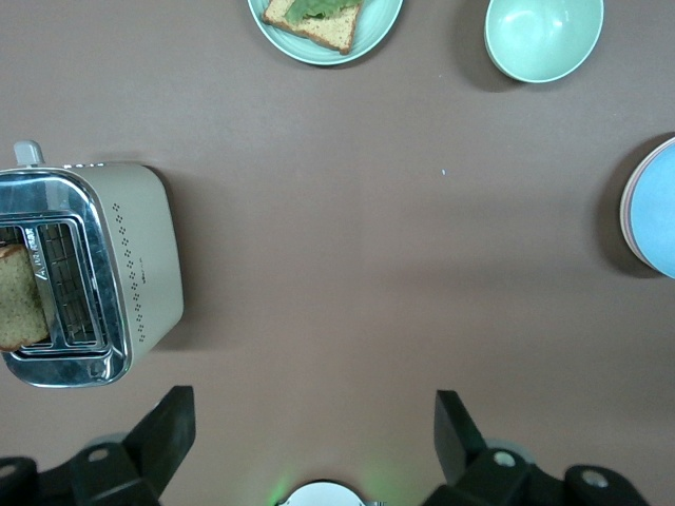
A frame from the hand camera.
Prompt: Which horizontal and vertical shift centers the end effector on the toaster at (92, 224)? (Unit: cm) Count right and down as positive.
Response: (-24.9, -7.4)

Prompt: What advance is still needed to bring the fingertips level with the toaster? (Unit: cm)
Response: 26.5

